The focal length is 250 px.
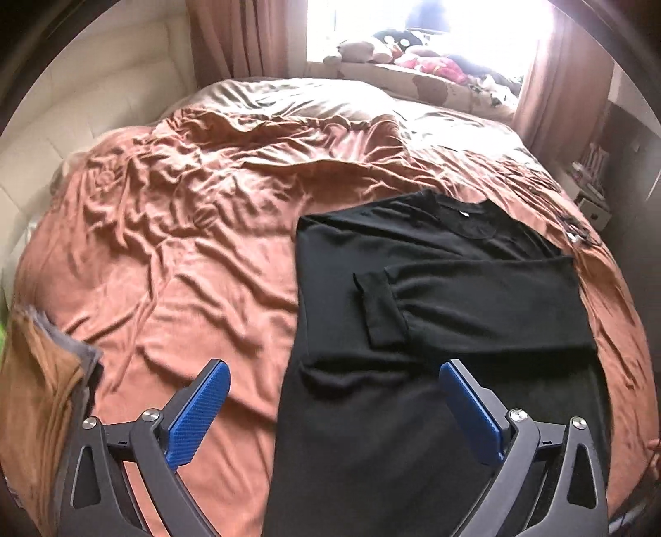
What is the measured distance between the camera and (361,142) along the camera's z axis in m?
0.572

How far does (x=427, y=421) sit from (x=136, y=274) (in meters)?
0.484

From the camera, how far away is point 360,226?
0.405 metres

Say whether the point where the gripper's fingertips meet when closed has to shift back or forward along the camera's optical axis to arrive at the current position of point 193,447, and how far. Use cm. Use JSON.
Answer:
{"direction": "back", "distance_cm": 5.8}

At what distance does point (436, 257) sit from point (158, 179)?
1.899 ft

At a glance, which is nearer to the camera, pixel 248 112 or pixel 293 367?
pixel 293 367

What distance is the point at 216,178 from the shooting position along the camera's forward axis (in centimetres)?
45.7

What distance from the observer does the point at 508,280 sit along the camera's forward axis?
356 mm

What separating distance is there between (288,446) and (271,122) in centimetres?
71.6

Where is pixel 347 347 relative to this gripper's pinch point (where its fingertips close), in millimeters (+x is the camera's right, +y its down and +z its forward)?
(18, 33, 153)

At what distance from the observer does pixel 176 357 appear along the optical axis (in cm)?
26.5

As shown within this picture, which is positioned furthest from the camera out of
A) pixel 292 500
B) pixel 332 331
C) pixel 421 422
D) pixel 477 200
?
pixel 477 200

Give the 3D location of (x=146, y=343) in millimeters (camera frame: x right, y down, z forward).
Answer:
(-250, 76, 271)

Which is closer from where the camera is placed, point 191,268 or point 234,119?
point 191,268

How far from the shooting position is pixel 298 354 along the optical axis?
0.901 ft

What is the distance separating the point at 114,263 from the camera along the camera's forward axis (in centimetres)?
34.9

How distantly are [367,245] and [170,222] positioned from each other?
37.1 centimetres

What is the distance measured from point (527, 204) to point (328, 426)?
0.680 m

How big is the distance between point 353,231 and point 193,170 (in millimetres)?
368

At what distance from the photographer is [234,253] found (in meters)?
0.382

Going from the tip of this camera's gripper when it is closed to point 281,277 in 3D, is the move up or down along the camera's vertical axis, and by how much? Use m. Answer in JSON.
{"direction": "up", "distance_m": 0.048}

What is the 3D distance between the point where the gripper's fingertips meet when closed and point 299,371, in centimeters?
14.8

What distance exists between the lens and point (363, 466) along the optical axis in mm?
204

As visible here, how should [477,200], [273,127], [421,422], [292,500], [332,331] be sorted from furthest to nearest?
[273,127], [477,200], [332,331], [421,422], [292,500]

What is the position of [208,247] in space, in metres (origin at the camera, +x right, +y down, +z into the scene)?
(-0.203, -0.066, 0.380)

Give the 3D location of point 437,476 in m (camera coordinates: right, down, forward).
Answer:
(0.111, 0.197, 0.194)
